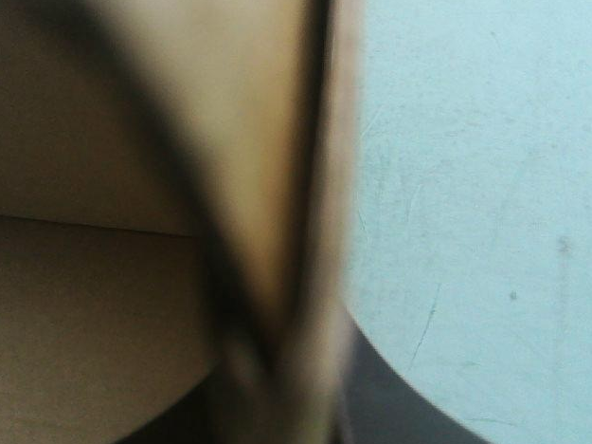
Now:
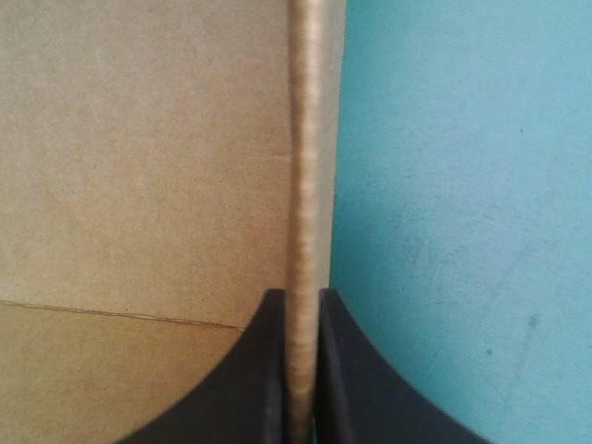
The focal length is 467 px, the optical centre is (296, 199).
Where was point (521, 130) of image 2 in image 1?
[492, 32]
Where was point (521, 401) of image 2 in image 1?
[578, 366]
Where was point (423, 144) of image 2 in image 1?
[375, 52]
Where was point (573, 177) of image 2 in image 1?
[566, 75]
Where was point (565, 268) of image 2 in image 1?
[587, 174]
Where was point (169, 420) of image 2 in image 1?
on the gripper
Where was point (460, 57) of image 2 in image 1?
out of view
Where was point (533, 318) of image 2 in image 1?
[563, 242]
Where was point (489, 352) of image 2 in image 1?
[512, 297]
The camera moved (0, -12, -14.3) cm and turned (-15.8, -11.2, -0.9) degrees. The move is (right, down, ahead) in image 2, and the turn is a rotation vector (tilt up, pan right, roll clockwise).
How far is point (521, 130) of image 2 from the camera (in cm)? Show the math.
Same point in image 1: (492, 32)
Lens distortion: small
With the camera's turn undone = (492, 32) rotated by (15.8, 11.2, 0.9) degrees = (663, -164)
Disparity in y = -164 - 130 = -294 px
Pixels from centre = -164 - 199 = -363 px
Depth = (focal length · move down - pixels from centre · move ahead) / disparity = (467 · (-12) - (-363) · (-14.3)) / (-294) = (-5604 - 5190.9) / (-294) = -10794.9 / (-294) = 36.7 cm
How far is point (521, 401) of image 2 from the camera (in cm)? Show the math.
Same point in image 1: (578, 366)
Lens distortion: small
With the camera's turn undone = (578, 366) rotated by (15.8, 11.2, 0.9) degrees = (694, 250)
Disparity in x = 694 - 521 = 173 px
Pixels from centre = 694 - 296 = 398 px
Depth = (focal length · move right - pixels from centre · move ahead) / disparity = (467 · 0 - 398 · (-14.3)) / 173 = (0 - (-5691.4)) / 173 = 5691.4 / 173 = 32.9 cm
